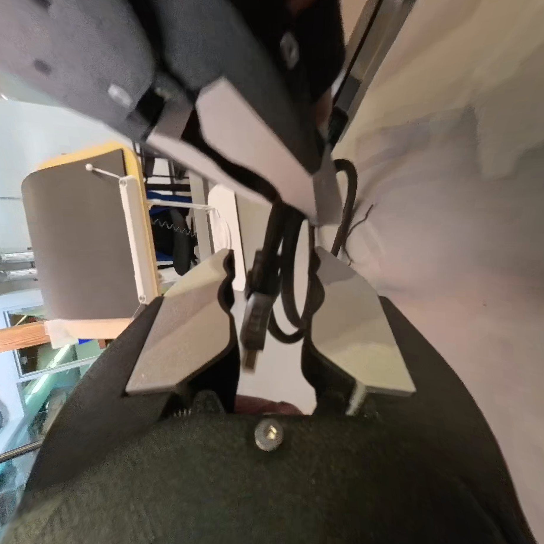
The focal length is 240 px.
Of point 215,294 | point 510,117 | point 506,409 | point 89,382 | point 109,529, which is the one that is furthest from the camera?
point 506,409

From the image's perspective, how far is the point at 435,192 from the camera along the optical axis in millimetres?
159

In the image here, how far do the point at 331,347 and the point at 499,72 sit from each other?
0.562ft

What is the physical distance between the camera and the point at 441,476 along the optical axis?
1.73 inches

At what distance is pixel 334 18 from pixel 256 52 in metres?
0.04

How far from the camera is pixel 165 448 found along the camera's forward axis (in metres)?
0.05

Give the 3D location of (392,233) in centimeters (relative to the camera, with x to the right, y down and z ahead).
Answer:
(9.6, -3.1, 19.0)

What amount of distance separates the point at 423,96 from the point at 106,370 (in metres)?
0.22

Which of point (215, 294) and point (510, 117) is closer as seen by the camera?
point (215, 294)

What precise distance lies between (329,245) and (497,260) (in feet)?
0.44

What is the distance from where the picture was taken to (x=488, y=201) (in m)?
0.14

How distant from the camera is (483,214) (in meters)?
0.14

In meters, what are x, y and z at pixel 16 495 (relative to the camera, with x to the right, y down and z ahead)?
(-3.247, 2.842, 3.043)

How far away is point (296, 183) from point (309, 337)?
0.06 m

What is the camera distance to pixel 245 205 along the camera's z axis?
0.41 meters

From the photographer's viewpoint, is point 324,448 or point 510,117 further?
point 510,117

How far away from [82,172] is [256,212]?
31.7cm

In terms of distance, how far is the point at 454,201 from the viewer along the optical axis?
15.1 centimetres

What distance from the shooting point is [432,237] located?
16.5 cm

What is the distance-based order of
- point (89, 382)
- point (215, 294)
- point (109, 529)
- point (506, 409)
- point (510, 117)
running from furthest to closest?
point (506, 409) > point (510, 117) > point (215, 294) > point (89, 382) > point (109, 529)

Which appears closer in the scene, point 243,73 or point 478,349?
point 243,73

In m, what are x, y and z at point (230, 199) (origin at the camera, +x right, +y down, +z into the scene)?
(-0.079, -0.140, 0.455)

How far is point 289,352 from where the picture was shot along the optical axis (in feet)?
1.18
